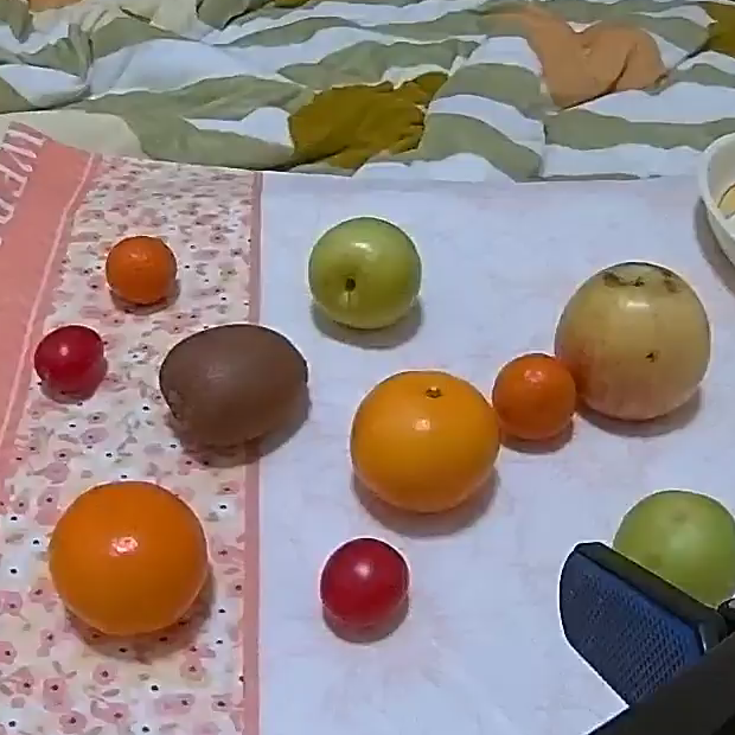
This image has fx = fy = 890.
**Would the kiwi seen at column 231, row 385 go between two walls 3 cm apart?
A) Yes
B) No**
B

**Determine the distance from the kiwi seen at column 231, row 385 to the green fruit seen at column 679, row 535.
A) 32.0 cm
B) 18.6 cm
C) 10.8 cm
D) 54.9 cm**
B

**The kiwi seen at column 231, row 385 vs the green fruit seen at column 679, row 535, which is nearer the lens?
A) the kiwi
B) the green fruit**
B

